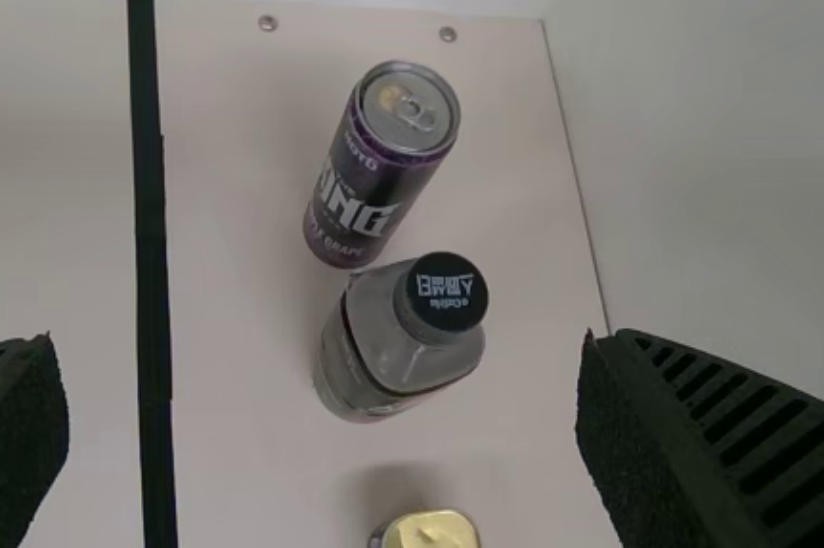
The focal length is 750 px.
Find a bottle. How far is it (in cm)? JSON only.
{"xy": [402, 337], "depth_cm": 34.3}
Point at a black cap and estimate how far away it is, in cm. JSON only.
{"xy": [444, 287], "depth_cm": 33.0}
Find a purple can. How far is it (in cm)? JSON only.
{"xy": [398, 126], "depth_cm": 36.8}
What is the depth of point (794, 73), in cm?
38.2
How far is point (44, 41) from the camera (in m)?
0.497
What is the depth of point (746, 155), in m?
0.416
